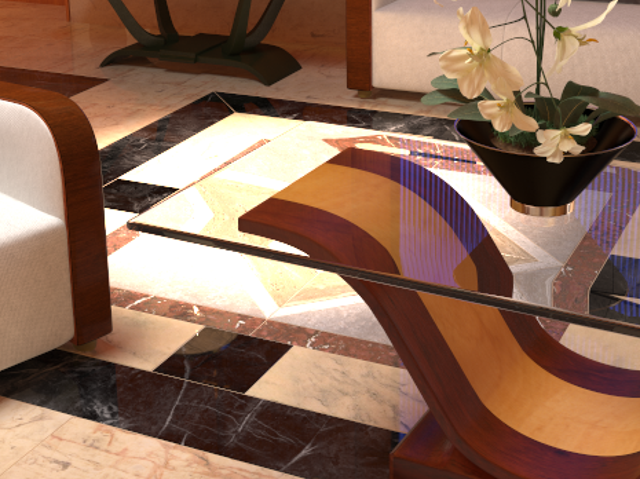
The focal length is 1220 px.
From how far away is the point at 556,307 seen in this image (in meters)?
1.96

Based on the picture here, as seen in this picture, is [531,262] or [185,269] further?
[185,269]

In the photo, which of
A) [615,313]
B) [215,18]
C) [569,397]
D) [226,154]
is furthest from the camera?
[215,18]

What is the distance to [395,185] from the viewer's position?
2.48 metres

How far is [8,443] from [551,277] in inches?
46.2

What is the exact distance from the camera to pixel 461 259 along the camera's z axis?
7.01 ft

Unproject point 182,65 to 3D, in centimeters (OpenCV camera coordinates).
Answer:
(-61, -77, 532)

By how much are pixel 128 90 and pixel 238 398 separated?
8.33ft

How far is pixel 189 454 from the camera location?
8.17 feet

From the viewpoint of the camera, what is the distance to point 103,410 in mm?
2647

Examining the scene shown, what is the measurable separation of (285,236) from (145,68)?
321 cm

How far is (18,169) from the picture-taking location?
109 inches

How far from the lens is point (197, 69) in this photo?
17.2 ft

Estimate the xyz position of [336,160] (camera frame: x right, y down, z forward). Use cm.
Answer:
(4, -17, 263)

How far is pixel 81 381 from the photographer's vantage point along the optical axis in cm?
276

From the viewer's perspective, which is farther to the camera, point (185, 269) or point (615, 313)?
point (185, 269)

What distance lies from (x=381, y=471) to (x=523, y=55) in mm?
2329

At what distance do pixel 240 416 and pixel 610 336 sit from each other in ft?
3.00

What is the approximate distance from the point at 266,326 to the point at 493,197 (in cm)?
81

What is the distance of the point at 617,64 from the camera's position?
14.0ft

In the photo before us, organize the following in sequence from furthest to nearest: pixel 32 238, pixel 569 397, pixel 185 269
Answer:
pixel 185 269, pixel 32 238, pixel 569 397

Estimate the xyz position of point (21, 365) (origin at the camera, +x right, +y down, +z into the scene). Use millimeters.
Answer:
(-686, 287, 2832)

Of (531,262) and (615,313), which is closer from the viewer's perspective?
(615,313)
